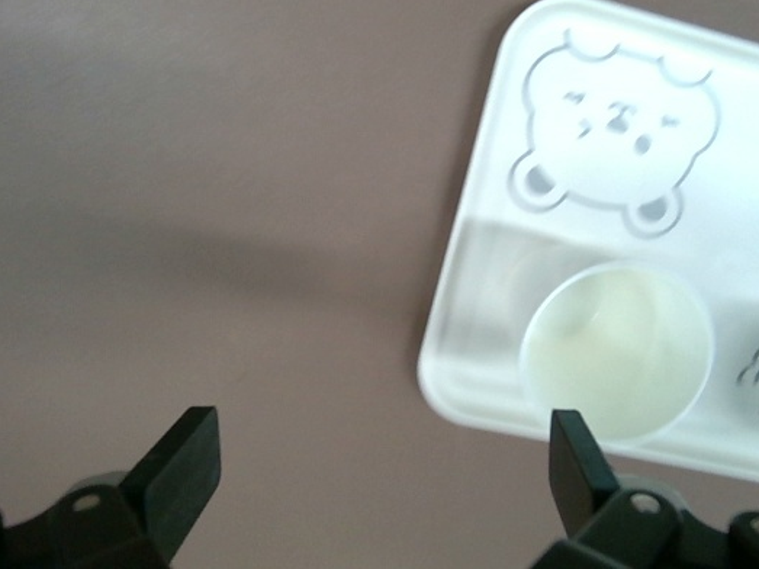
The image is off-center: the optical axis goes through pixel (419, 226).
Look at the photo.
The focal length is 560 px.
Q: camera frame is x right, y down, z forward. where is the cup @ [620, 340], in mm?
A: (102, 58, 285)
